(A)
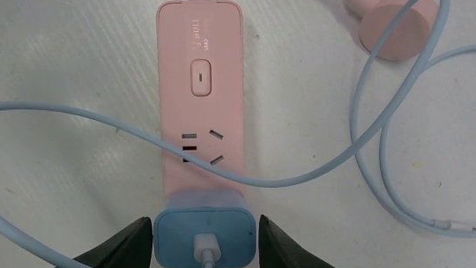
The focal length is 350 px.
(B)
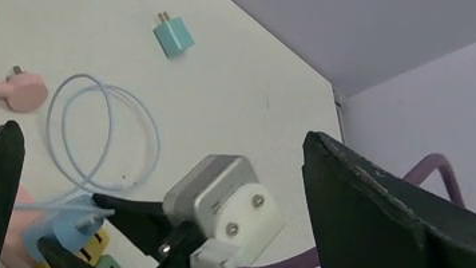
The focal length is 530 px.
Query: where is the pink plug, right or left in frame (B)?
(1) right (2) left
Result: 2
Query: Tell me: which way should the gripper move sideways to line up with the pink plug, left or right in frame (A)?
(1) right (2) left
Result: 1
